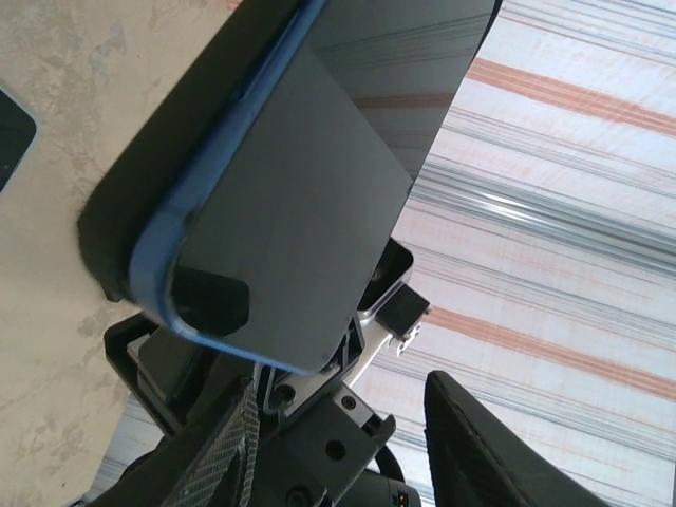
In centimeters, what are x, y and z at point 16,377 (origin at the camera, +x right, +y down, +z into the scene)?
(-30.6, 12.2, 39.2)

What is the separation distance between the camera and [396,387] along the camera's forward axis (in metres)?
0.742

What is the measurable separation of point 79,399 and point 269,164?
582mm

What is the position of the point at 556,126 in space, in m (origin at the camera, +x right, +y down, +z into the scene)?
(0.325, -0.182, 0.597)

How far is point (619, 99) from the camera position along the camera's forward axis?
518 millimetres

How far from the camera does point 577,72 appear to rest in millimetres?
500

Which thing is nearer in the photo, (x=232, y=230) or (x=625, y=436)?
(x=232, y=230)

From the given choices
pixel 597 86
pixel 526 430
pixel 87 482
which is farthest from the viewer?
pixel 526 430

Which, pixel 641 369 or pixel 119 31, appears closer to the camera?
pixel 119 31

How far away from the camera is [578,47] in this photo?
46.9 cm

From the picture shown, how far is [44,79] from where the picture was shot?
32.1 centimetres

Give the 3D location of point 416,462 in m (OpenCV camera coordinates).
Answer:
(0.144, 0.367, 0.712)

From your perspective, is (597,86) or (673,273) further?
(673,273)

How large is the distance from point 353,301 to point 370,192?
0.034 meters

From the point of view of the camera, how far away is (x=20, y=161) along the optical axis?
1.019ft

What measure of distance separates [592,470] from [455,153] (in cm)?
61.1

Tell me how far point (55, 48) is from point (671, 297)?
103.7cm

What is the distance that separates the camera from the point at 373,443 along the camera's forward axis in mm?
150

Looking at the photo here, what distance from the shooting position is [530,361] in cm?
76.2

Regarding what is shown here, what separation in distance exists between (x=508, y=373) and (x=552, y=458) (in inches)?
6.35

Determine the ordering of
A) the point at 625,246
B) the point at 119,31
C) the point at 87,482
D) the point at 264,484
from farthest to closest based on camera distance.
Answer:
the point at 625,246 > the point at 87,482 > the point at 119,31 > the point at 264,484

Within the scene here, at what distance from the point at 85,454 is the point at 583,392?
0.830 meters

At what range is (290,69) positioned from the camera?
6.1 cm
